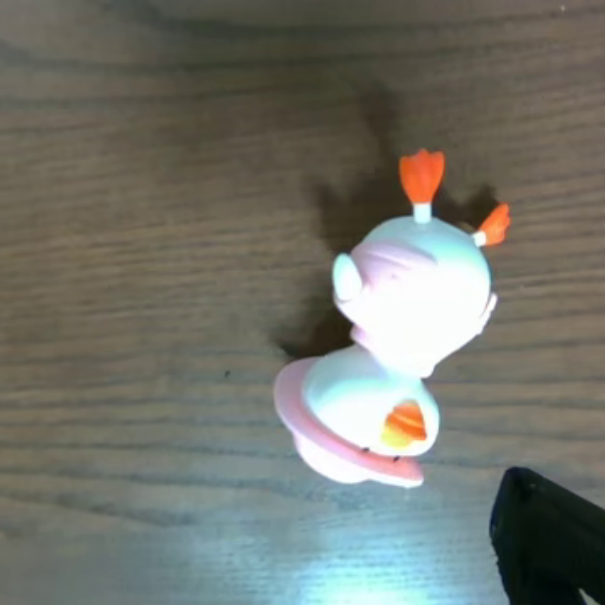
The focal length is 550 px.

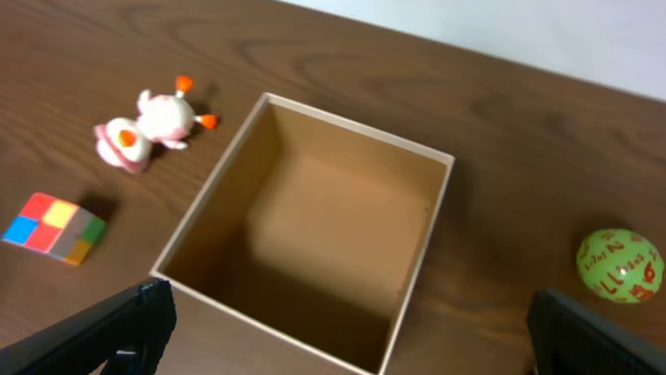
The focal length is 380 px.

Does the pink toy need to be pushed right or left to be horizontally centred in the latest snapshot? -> Right.
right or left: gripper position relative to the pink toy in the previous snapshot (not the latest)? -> Left.
